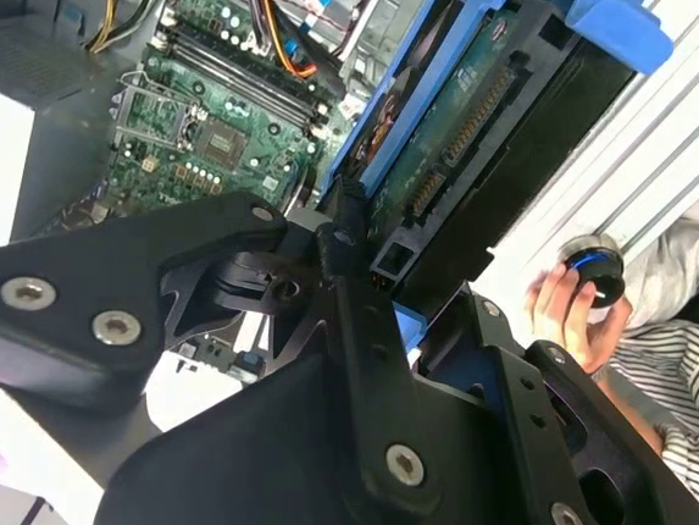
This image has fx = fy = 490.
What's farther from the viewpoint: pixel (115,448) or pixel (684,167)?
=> pixel (684,167)
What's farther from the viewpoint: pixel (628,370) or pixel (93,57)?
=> pixel (628,370)
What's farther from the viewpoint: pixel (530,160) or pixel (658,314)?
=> pixel (658,314)
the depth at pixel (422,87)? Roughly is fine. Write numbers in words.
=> five inches
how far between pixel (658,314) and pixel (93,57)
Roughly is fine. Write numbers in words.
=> thirty-three inches
